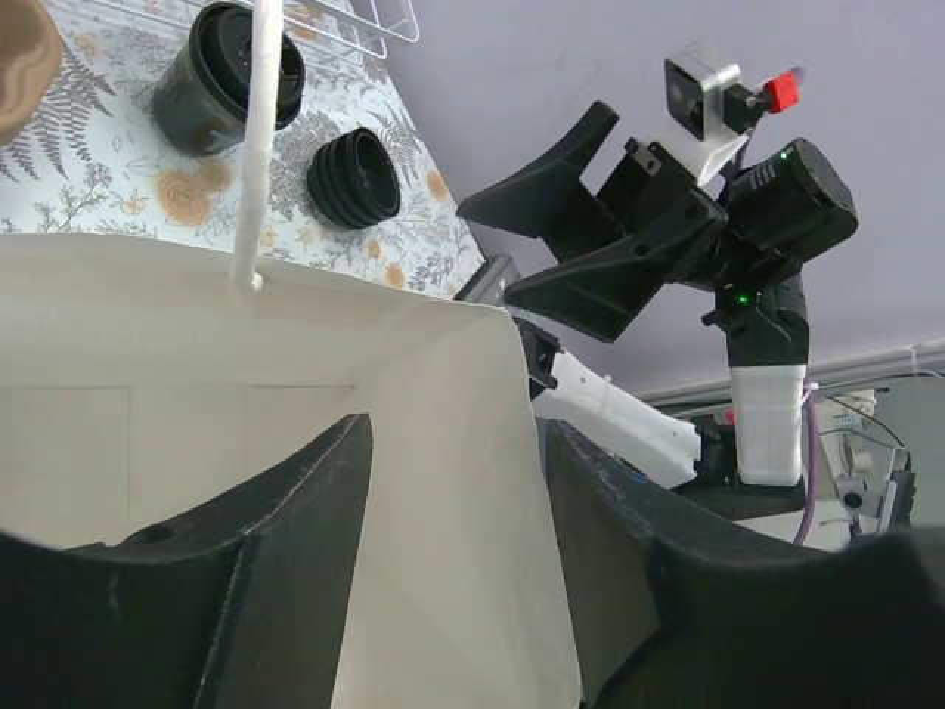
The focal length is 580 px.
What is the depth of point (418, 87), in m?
0.759
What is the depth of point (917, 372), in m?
0.690
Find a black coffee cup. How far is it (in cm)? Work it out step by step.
Position in the image: (352, 176)
Edges: (334, 140), (372, 225)
Apparent size = sqrt((372 - 334)^2 + (225 - 140)^2) = 93 px
Actual size: about 8.5 cm
Depth = focal length * actual size / apparent size = 580 * 8.5 / 93 = 53.0 cm
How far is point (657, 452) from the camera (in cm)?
59.2
